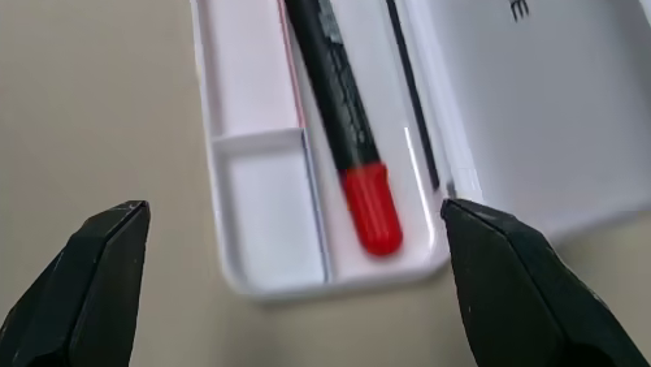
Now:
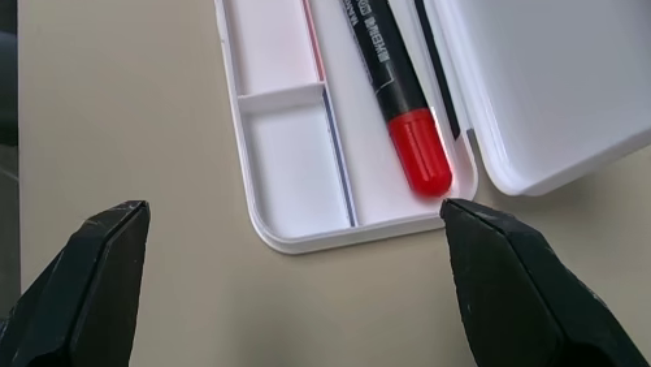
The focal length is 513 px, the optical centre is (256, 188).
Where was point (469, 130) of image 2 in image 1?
[449, 183]
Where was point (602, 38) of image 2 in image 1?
[586, 108]
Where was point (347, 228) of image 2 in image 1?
[321, 281]
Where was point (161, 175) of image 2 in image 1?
hidden
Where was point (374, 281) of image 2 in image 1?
[347, 338]
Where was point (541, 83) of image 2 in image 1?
[523, 146]
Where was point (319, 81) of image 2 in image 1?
[297, 125]
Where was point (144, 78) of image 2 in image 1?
[118, 112]
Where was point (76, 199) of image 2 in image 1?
[39, 238]
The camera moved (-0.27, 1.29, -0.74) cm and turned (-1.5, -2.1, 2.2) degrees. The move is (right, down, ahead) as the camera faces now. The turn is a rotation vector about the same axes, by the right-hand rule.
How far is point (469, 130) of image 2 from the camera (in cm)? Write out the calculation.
Same point in image 1: (449, 183)
Lens distortion: small
Corrected for the turn = (449, 183) rotated by (1.5, 2.1, -2.2) degrees = (470, 162)
Disparity in y = 162 - 130 = 32 px
Pixels from centre = 162 - 188 = -26 px
Depth = (focal length · move down - pixels from centre · move ahead) / disparity = (513 · 1.29 - (-26) · (-0.74)) / 32 = (661.77 - 19.24) / 32 = 642.53 / 32 = 20.1 cm
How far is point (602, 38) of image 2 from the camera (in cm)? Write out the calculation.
Same point in image 1: (586, 108)
Lens distortion: small
Corrected for the turn = (586, 108) rotated by (1.5, 2.1, -2.2) degrees = (611, 79)
Disparity in y = 79 - 38 = 41 px
Pixels from centre = 79 - 188 = -109 px
Depth = (focal length · move down - pixels from centre · move ahead) / disparity = (513 · 1.29 - (-109) · (-0.74)) / 41 = (661.77 - 80.66) / 41 = 581.11 / 41 = 14.2 cm
